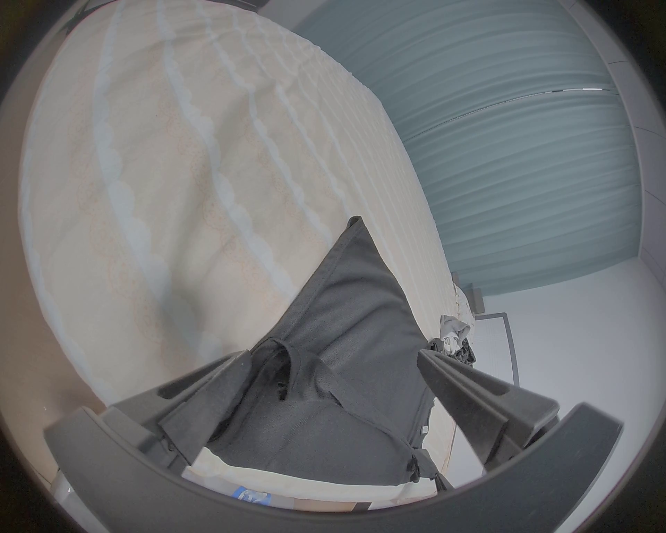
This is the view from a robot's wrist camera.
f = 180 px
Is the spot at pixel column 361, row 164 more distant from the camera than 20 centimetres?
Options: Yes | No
Yes
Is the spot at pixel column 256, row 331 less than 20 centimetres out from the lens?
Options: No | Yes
Yes
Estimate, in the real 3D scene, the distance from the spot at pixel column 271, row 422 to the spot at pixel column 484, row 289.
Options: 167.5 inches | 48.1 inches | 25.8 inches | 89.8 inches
89.8 inches
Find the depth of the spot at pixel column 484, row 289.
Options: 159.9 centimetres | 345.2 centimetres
159.9 centimetres
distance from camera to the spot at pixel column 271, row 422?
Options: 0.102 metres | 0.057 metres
0.102 metres
